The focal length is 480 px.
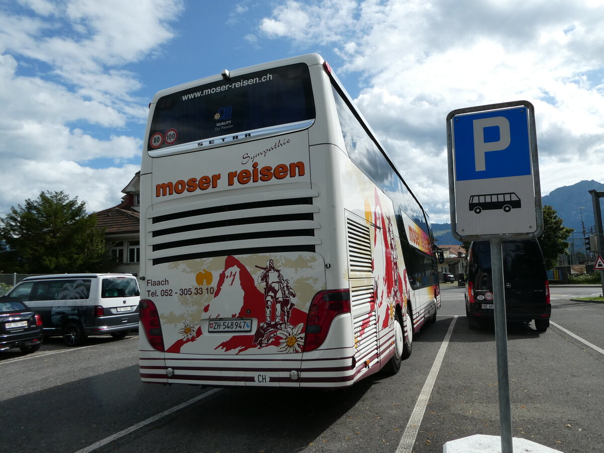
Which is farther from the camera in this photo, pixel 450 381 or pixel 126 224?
pixel 126 224

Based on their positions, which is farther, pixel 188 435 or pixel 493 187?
pixel 188 435

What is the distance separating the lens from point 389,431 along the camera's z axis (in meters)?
4.79

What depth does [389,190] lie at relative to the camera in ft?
28.7

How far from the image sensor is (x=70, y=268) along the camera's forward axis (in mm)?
28312

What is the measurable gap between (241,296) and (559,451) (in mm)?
3132

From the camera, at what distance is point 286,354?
4.81 m

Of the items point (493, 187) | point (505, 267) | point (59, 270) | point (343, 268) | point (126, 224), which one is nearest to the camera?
point (493, 187)

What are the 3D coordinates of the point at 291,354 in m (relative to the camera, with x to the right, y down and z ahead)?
(-0.11, 1.27, 4.79)

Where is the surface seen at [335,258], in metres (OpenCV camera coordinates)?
(0.33, 0.32, 4.79)

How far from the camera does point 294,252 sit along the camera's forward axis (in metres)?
4.95

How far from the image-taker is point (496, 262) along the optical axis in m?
3.40

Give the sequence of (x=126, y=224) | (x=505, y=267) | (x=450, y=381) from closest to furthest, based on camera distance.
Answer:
(x=450, y=381), (x=505, y=267), (x=126, y=224)

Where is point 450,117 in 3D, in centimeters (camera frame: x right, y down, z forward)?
(113, -83, 369)

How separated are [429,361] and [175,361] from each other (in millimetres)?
5033

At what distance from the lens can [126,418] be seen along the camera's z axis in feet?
18.4

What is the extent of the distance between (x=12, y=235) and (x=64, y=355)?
21.5 m

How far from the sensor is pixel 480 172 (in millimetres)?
3533

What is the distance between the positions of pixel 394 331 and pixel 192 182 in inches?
150

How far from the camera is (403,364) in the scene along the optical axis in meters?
8.40

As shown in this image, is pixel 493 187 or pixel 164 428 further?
pixel 164 428

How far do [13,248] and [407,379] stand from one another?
28581 mm

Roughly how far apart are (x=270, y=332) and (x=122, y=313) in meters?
9.65
